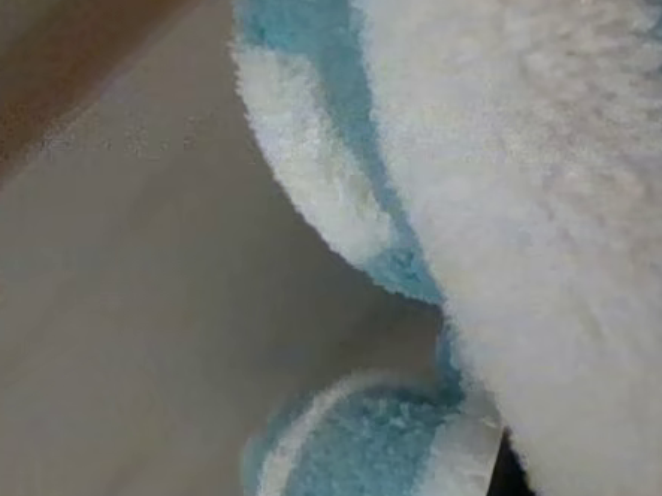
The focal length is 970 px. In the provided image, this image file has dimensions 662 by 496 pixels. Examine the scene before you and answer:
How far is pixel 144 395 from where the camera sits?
176 mm

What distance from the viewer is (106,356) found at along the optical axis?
0.165 metres

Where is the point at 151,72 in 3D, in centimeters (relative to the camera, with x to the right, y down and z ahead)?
(-2.2, -2.3, 14.0)

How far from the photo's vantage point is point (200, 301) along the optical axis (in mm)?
170

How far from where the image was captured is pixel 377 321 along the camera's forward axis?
0.671 feet

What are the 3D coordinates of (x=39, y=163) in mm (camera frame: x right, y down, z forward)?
(-36, -11, 140)

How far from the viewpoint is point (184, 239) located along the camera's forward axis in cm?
16.0

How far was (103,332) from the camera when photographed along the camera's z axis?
0.531ft

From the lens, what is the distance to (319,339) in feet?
0.640

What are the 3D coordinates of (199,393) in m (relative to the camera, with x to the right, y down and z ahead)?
(-0.022, 0.026, 0.184)

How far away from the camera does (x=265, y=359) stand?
18.9 cm

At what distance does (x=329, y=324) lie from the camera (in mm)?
194
